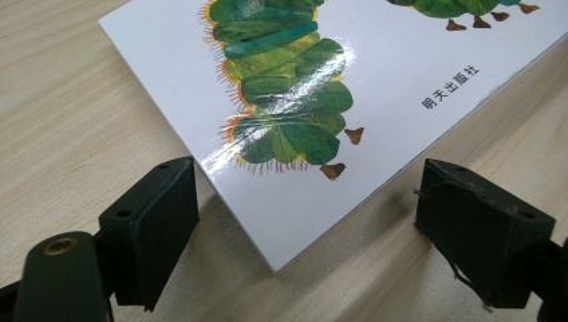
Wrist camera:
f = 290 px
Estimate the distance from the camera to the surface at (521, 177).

111 millimetres

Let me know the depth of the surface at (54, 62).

136 millimetres

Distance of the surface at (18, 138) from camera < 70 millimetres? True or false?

false

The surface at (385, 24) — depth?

108 millimetres

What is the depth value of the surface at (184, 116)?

95 millimetres

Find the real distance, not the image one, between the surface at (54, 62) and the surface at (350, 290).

163 millimetres

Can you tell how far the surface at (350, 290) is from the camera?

93 millimetres

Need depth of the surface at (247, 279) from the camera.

95 millimetres

